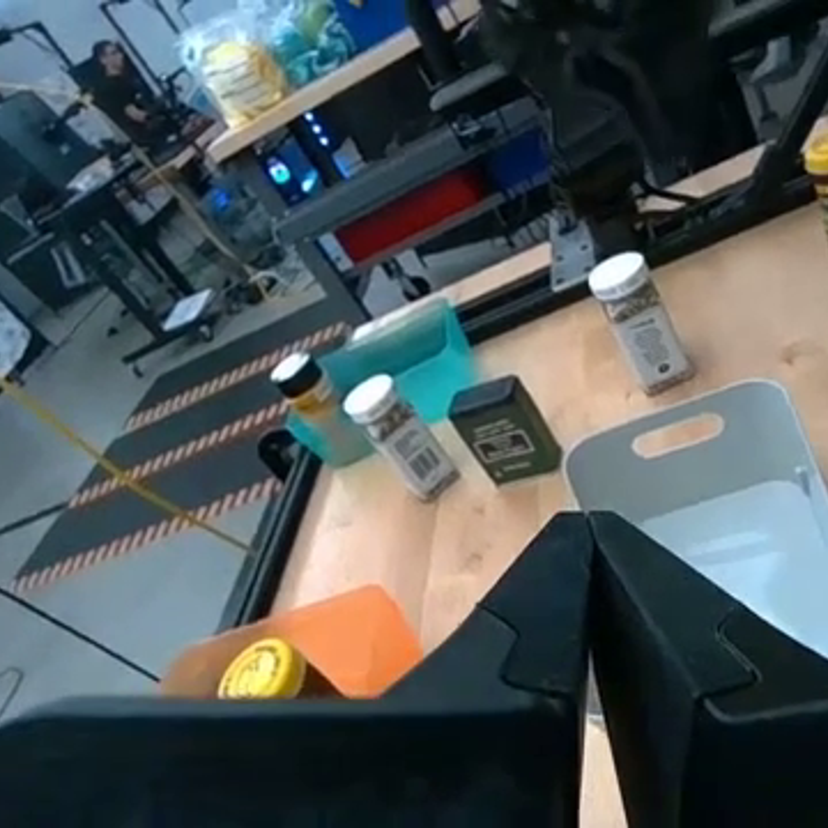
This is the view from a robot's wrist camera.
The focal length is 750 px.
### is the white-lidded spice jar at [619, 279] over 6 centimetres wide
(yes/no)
no

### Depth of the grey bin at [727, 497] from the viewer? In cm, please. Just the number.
48.4

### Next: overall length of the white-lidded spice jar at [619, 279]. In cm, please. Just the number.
11.4

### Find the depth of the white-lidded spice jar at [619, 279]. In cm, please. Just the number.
54.7

